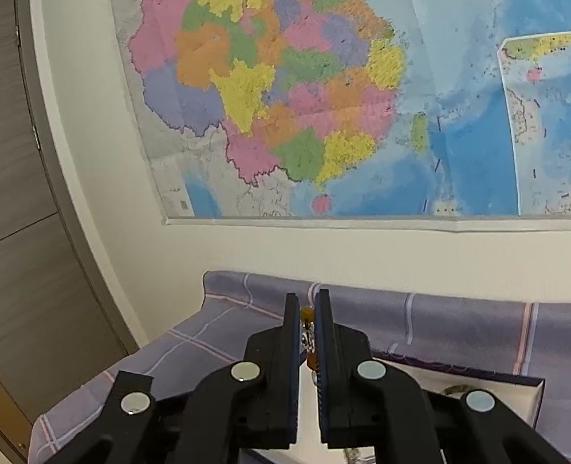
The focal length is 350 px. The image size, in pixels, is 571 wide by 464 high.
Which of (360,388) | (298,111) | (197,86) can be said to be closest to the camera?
(360,388)

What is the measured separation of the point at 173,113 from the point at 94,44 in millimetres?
458

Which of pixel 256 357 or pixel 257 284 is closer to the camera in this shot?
pixel 256 357

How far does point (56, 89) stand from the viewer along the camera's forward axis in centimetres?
116.6

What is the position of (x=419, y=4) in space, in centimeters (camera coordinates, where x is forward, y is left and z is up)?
(29.7, -14.0, 24.1)

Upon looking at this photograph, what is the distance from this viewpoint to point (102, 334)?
140.3 centimetres

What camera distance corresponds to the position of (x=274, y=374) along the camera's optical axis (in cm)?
8.2

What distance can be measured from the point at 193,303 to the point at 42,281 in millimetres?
801

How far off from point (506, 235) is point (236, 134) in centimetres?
43.3

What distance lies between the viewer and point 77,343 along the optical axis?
51.80 inches

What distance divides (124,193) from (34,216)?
585 millimetres

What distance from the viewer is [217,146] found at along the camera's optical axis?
0.61 metres

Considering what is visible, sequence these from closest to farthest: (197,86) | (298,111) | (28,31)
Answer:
(298,111) < (197,86) < (28,31)

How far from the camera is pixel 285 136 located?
49.8 centimetres

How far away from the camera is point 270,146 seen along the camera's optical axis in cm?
52.7

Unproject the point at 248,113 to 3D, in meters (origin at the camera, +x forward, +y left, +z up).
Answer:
(0.526, 0.060, 0.185)

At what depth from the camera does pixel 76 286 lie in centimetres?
132.3

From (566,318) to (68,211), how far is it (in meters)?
1.61

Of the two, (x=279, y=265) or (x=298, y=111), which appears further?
(x=279, y=265)

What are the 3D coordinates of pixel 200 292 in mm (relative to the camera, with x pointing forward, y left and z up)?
(898, 223, -160)

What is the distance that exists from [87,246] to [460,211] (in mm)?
1456

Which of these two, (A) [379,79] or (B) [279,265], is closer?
(A) [379,79]

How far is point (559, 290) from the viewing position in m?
0.32
